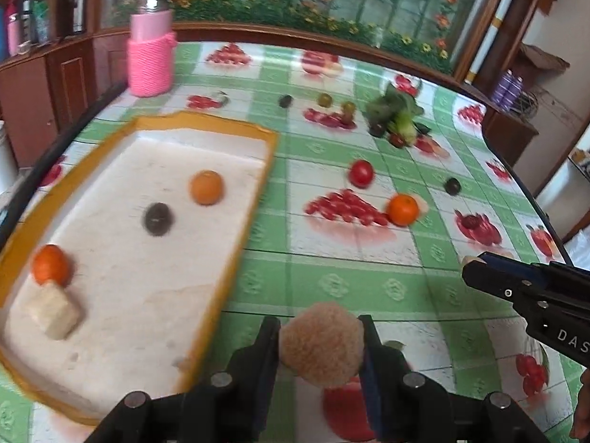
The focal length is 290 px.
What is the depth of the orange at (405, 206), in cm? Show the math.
True size ~ 3.4 cm
Edges: (389, 218), (416, 200)
Size in the image = sqrt((416 - 389)**2 + (218 - 200)**2) = 32 px
Depth = focal length * true size / size in the image = 290 * 3.4 / 32 = 30.8 cm
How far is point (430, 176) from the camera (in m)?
0.40
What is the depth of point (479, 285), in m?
0.17
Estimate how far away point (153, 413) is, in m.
0.06
